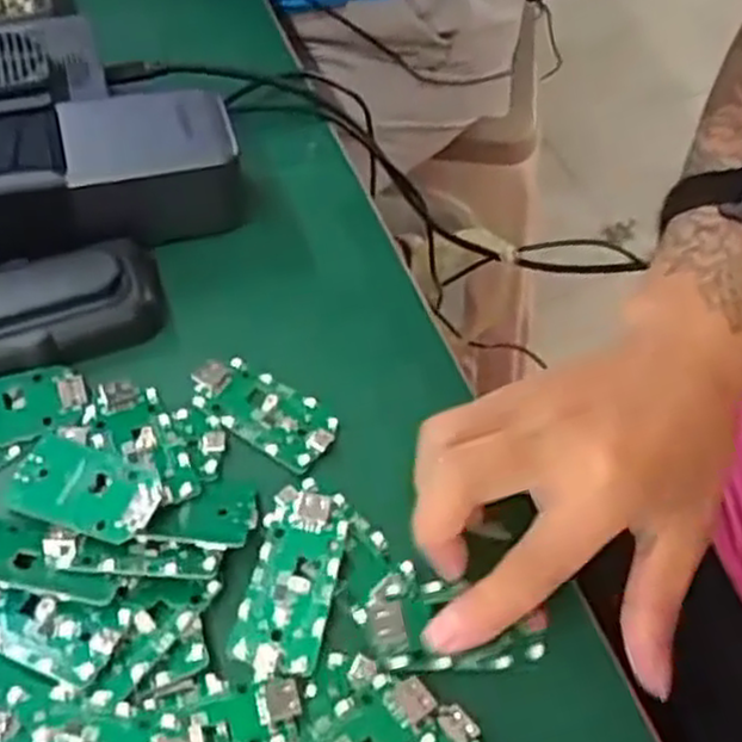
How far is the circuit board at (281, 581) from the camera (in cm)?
32.0
